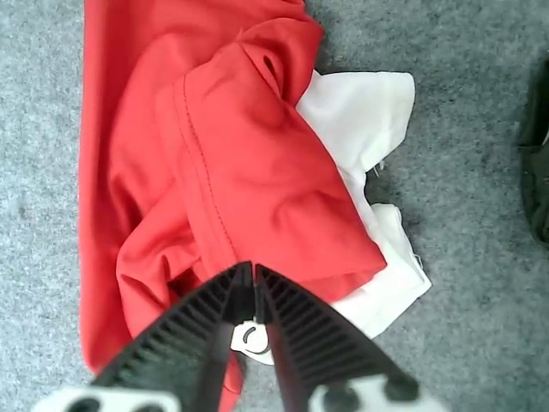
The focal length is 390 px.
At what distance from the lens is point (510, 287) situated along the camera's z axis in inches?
9.23

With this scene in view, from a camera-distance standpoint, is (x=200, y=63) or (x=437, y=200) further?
(x=437, y=200)

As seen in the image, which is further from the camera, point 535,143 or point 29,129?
point 29,129

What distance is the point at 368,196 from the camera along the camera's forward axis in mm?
236

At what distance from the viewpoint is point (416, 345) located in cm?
24.8

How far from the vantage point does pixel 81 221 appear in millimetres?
187

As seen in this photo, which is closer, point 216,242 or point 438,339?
point 216,242

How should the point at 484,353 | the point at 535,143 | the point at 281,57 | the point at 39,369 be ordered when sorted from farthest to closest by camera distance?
the point at 39,369 > the point at 484,353 > the point at 535,143 > the point at 281,57

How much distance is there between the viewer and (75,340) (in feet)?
0.93

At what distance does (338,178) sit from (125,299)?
127 mm

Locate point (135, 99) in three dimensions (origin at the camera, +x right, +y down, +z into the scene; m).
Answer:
(-0.068, -0.052, 0.190)

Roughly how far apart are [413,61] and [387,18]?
28 mm

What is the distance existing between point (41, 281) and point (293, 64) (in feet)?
0.77

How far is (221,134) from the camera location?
0.555ft

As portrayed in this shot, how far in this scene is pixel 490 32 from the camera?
213 mm

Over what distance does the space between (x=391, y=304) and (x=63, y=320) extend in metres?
0.23

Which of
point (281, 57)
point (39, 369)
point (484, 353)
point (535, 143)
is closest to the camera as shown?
point (281, 57)

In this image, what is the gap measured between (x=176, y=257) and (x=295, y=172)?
0.244 feet

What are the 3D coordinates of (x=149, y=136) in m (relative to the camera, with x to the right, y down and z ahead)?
(-0.061, -0.035, 0.190)

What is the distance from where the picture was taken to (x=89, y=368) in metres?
0.21

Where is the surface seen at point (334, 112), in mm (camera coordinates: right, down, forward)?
(31, -48, 197)

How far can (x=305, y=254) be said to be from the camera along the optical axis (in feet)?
0.60

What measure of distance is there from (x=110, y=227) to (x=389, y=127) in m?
0.15
